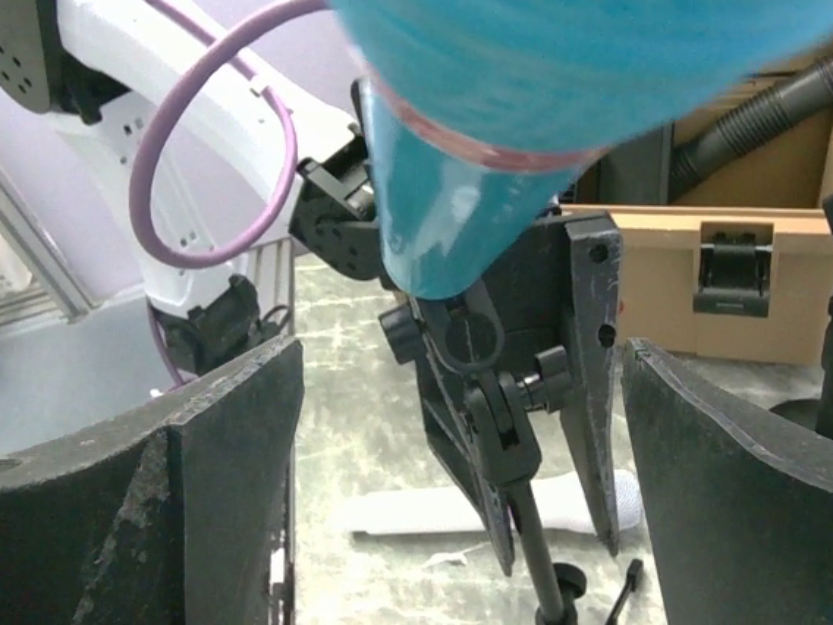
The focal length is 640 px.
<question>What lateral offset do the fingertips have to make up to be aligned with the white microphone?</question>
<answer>0.038m left</answer>
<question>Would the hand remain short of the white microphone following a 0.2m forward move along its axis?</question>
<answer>nope</answer>
